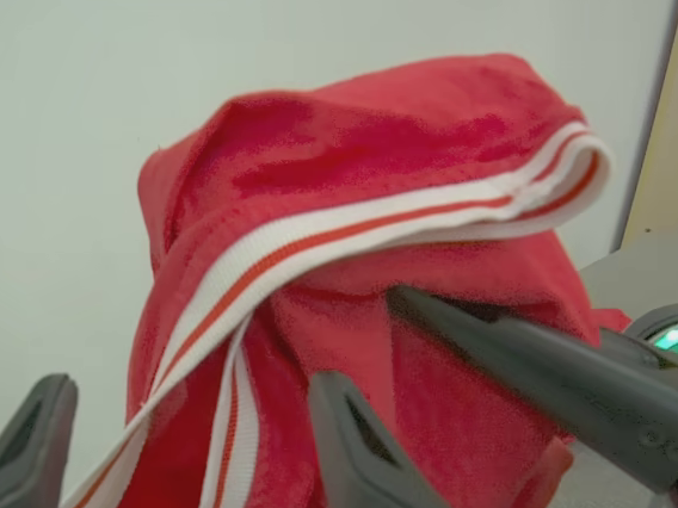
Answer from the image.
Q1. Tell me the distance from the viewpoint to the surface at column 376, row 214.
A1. 14.1 cm

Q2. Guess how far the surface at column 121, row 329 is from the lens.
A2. 66.8 cm

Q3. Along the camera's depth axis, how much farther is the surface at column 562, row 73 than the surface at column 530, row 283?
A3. 114.4 cm

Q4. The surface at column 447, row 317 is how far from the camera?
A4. 16.6 cm

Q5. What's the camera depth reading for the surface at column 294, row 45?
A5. 78.1 cm

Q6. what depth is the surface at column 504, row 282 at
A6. 16.4 cm

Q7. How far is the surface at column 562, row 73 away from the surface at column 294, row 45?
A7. 71.3 cm

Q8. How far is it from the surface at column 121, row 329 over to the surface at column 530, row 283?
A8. 59.5 cm

